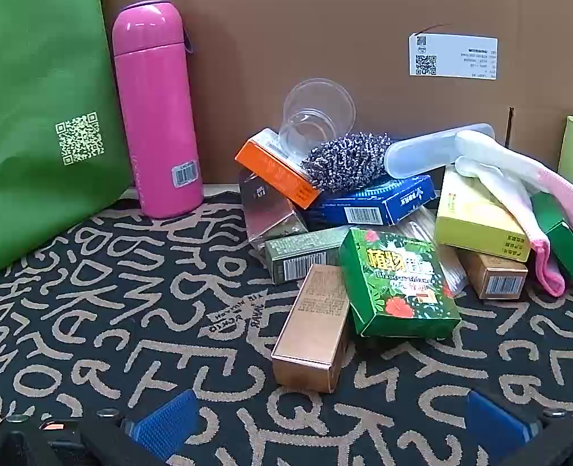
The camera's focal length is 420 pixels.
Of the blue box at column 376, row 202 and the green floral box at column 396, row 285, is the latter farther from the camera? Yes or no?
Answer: No.
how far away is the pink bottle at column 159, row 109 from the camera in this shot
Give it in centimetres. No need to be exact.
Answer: 34 centimetres.
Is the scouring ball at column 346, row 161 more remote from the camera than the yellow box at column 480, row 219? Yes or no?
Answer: Yes.
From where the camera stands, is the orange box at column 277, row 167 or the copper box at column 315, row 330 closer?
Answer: The copper box.
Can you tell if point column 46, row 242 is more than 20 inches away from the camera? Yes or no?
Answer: No.
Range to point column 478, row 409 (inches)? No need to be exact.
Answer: 4 inches.
